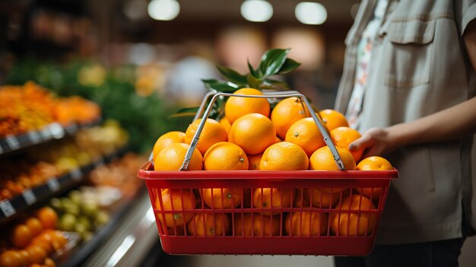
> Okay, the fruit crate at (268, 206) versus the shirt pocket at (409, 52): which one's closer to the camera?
the fruit crate
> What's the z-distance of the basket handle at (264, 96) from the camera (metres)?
about 1.167 m
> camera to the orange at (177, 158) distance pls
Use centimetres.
about 113.1 cm
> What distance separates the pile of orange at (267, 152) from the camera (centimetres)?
about 115.4 cm
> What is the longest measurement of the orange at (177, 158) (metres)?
about 0.079 m
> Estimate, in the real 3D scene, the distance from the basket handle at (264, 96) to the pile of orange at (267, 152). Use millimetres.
about 96 mm
